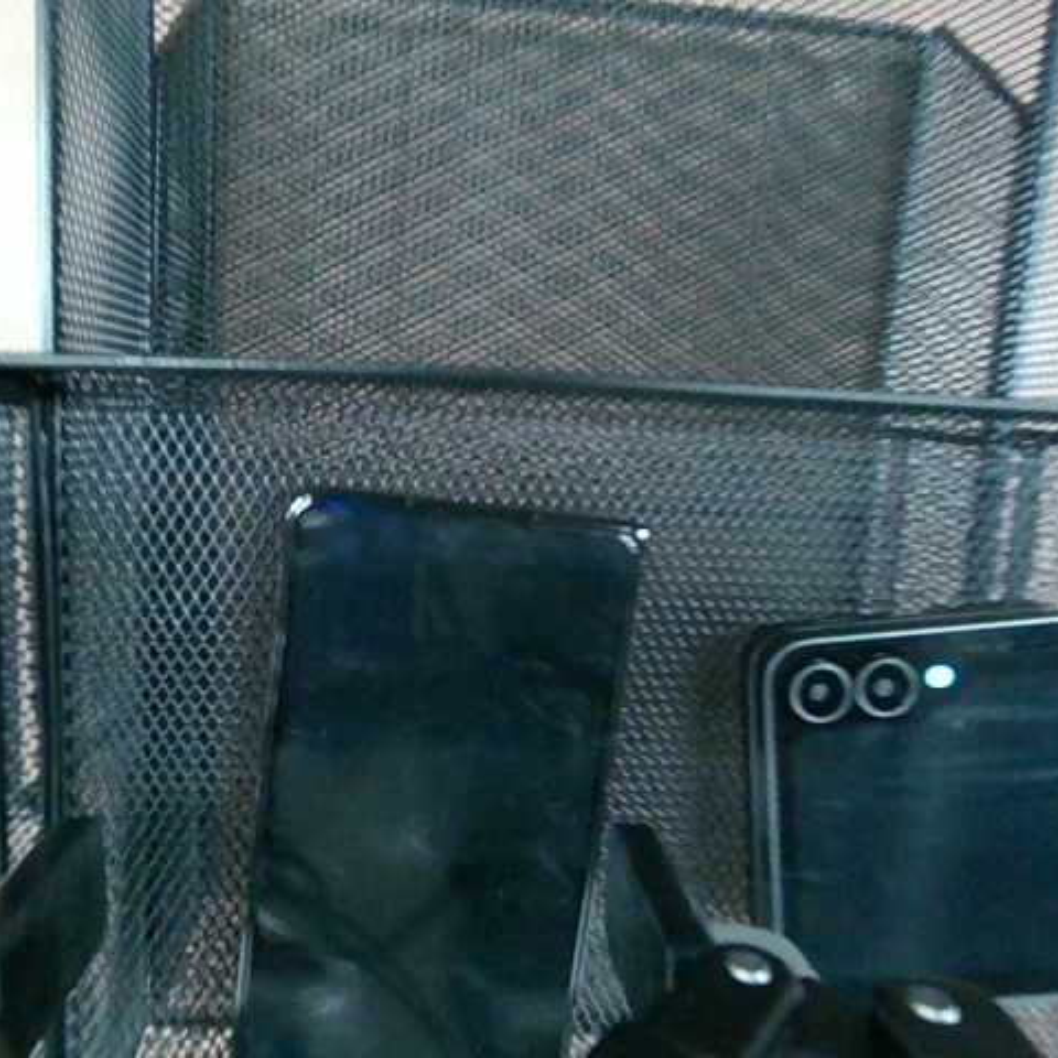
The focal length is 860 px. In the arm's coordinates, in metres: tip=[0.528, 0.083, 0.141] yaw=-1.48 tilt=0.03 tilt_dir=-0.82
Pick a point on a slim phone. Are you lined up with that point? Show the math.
Slim phone: pixel (450, 770)
Going straight down, the gripper lands at: (365, 814)
Error right in the image ~ 0.018 m
Error up in the image ~ 0.009 m
Image right, in the arm's axes = (cos(yaw), sin(yaw)) = (cos(-1.48), sin(-1.48)) = (0.091, -0.996)
Image up, in the arm's axes = (-sin(yaw), cos(yaw)) = (0.996, 0.091)
Move = error right * image right + error up * image up = 0.018 * (0.091, -0.996) + 0.009 * (0.996, 0.091) = (0.011, -0.017) m
New position = tip + move = (0.528, 0.083) + (0.011, -0.017) = (0.539, 0.066) m
Distance to move = sqrt(0.011**2 + (-0.017)**2) = 0.02025 m
Lined up (within 0.02 m)? 0.02025 >= 0.02, so no
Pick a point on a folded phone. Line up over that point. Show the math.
Folded phone: pixel (942, 770)
Going straight down, the gripper lands at: (365, 814)
Error right in the image ~ 0.117 m
Error up in the image ~ 0.008 m
Image right, in the arm's axes = (cos(yaw), sin(yaw)) = (cos(-1.48), sin(-1.48)) = (0.091, -0.996)
Image up, in the arm's axes = (-sin(yaw), cos(yaw)) = (0.996, 0.091)
Move = error right * image right + error up * image up = 0.117 * (0.091, -0.996) + 0.008 * (0.996, 0.091) = (0.019, -0.116) m
New position = tip + move = (0.528, 0.083) + (0.019, -0.116) = (0.547, -0.033) m
Distance to move = sqrt(0.019**2 + (-0.116)**2) = 0.118 m
Already lined up (within 0.02 m)? 0.118 >= 0.02, so no
